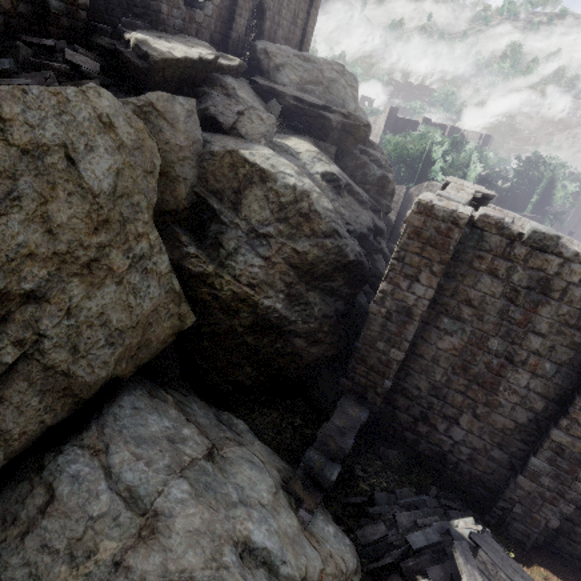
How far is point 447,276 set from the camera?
11020 mm

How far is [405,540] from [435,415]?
345 centimetres

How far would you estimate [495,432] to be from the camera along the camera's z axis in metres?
11.7

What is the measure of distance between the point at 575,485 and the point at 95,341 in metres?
11.6

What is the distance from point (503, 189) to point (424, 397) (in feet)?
160

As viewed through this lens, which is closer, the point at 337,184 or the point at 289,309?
the point at 289,309

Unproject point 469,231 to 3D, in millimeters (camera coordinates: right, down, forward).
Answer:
(4300, -1460, 10462)

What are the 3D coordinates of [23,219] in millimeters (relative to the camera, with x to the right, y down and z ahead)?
(-4781, -1287, 7347)

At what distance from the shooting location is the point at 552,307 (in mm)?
10196

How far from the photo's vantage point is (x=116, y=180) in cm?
890

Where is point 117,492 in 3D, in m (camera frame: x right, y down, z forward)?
(-3.04, 3.52, 7.48)

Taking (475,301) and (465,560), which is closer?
(465,560)

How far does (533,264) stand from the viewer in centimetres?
1010

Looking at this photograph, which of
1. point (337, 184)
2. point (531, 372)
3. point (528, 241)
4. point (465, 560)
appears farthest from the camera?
point (337, 184)

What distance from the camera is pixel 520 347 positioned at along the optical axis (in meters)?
10.8

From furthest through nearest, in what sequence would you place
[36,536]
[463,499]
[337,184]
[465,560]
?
[337,184], [463,499], [465,560], [36,536]

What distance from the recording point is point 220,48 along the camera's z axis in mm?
19589

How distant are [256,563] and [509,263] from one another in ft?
27.2

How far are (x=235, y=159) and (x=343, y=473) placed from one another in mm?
9036

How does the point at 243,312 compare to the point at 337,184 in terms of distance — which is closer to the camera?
the point at 243,312

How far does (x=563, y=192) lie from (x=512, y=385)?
47785 mm

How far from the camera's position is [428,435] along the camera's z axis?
12607mm

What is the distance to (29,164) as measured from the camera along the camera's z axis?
752cm
